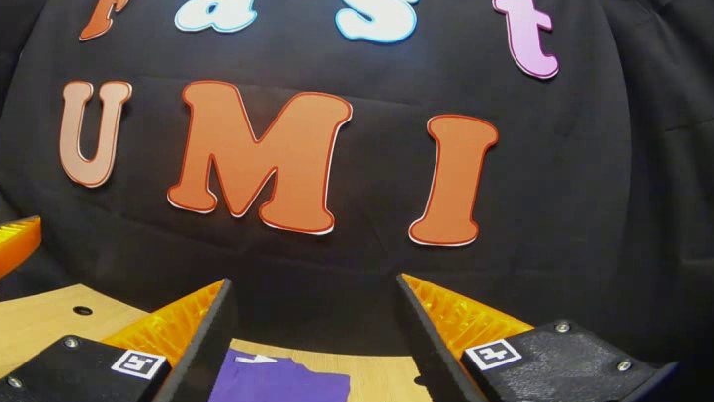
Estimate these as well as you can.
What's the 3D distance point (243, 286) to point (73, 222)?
From point (243, 286) to point (73, 222) it is 50.3 cm.
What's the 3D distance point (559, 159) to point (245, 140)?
From point (559, 159) to point (245, 140) it is 70.8 cm.
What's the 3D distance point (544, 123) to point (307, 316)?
From point (544, 123) to point (307, 316) it is 72.8 cm.
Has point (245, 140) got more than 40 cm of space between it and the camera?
Yes
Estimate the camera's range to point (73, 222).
The distance between the lens and point (73, 222) is 58.1 cm.
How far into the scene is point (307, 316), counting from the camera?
Measured from the camera, point (307, 316) is 67.2 cm away.
